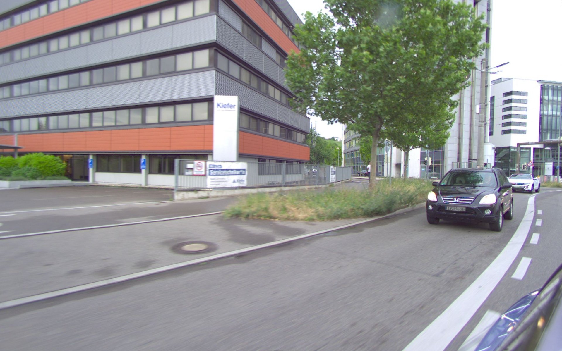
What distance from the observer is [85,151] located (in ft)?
93.2

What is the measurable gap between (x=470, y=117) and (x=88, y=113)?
56706mm

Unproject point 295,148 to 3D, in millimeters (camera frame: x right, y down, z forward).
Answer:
(2334, -2945, 37100)

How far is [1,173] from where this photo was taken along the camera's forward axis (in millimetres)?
26216

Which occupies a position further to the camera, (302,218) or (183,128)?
(183,128)

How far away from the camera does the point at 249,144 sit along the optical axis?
2646cm

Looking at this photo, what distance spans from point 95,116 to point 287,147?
65.7ft

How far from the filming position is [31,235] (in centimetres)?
595

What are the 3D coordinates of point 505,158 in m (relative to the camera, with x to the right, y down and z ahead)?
(56.74, -3.21, 72.41)

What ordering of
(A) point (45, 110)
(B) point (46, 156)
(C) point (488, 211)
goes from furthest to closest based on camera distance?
(A) point (45, 110) > (B) point (46, 156) > (C) point (488, 211)

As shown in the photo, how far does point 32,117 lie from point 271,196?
36292mm

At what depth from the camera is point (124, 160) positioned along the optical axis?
90.8ft

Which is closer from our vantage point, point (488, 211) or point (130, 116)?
point (488, 211)

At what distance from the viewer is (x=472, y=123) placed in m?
51.7

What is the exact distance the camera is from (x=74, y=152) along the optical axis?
29.1 metres

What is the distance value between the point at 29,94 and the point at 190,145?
23326 mm

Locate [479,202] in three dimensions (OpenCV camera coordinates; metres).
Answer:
(5.18, 0.74, 7.44)

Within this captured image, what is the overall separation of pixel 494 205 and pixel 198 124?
761 inches

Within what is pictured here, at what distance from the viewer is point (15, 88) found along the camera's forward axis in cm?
3428

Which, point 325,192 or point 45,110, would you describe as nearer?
point 325,192

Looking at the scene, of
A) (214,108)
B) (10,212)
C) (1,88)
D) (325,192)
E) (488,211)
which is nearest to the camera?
(488,211)

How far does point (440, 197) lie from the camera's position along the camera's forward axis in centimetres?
803

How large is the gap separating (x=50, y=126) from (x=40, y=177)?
7.90m
